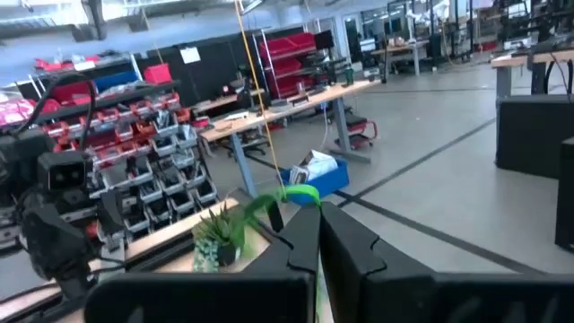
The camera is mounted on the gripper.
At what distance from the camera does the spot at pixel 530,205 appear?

173 centimeters

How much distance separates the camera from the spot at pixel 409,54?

560 centimeters

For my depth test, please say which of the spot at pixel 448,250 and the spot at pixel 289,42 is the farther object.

the spot at pixel 289,42

